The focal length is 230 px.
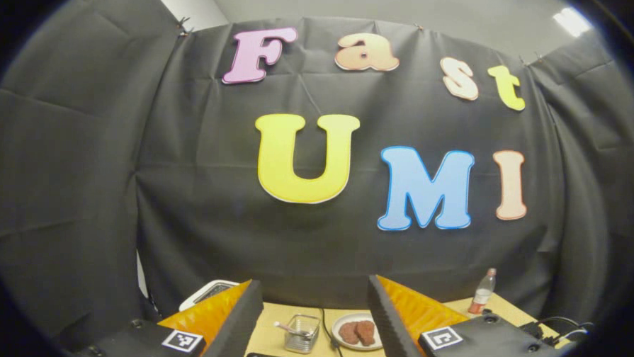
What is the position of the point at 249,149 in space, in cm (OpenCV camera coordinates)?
(-24.3, -12.2, 79.0)

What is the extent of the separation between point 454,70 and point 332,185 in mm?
832

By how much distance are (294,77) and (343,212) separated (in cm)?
61.6

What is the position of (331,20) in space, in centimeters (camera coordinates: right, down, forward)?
(8.1, -86.9, 84.2)

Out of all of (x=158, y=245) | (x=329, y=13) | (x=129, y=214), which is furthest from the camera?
(x=329, y=13)

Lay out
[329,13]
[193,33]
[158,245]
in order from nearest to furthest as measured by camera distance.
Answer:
[158,245] → [193,33] → [329,13]

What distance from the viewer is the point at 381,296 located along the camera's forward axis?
0.114 meters

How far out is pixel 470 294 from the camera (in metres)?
0.708

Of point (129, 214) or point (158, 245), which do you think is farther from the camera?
point (158, 245)

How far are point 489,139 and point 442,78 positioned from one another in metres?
0.358

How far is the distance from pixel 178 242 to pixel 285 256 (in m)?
0.463

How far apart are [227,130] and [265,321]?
0.803m

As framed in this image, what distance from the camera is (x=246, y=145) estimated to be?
0.792 meters

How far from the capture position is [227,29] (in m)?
0.847

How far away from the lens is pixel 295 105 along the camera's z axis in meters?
0.806

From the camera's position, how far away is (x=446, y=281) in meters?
0.725

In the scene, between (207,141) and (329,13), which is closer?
(207,141)

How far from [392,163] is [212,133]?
0.688 metres

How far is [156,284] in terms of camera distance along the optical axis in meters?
0.772

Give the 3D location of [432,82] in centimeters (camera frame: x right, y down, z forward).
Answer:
(48.9, -45.9, 78.8)

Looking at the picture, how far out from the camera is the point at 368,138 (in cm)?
78.0

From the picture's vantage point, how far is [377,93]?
0.795m

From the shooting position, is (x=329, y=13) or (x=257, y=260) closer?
(x=257, y=260)
